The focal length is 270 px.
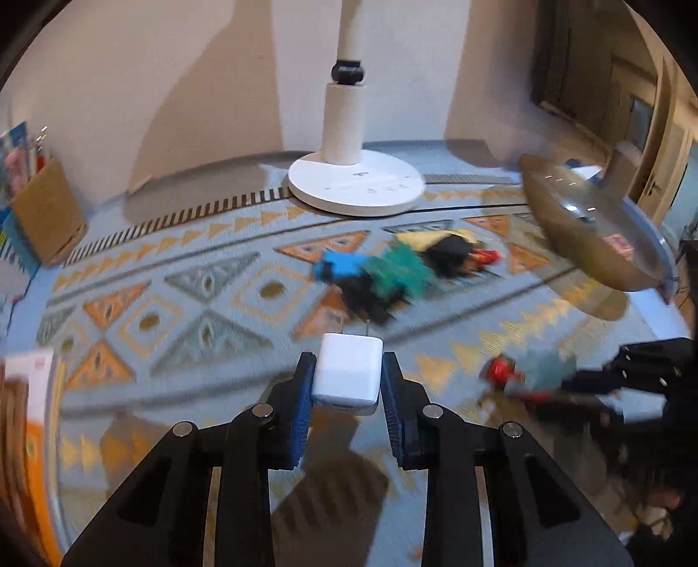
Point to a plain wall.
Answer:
[175,87]

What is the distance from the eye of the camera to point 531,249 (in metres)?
0.249

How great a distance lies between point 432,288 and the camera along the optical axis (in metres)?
0.198

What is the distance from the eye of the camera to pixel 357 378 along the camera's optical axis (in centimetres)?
9.8

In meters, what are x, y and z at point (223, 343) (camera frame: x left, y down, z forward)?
(0.078, 0.033, 0.156)

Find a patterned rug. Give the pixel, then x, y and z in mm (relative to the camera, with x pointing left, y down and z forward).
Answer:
(183,305), at (119, 11, 171)

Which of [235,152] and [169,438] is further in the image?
[235,152]

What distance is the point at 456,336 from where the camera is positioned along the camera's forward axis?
171mm

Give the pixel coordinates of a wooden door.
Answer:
[655, 144]

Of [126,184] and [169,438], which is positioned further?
[126,184]

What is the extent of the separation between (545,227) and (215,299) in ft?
1.093

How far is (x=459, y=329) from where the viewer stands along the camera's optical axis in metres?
0.174

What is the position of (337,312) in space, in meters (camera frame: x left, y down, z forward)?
(0.005, 0.014, 0.178)

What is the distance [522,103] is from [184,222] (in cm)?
62.4

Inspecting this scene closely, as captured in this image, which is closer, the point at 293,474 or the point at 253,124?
the point at 293,474

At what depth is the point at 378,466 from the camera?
0.376 ft

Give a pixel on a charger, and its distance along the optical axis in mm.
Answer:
(348, 375), 98 mm

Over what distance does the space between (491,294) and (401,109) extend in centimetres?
31.0

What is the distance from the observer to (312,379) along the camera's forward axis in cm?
10.1

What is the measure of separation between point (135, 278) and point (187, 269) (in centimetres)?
5.6

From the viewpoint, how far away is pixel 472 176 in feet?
1.177
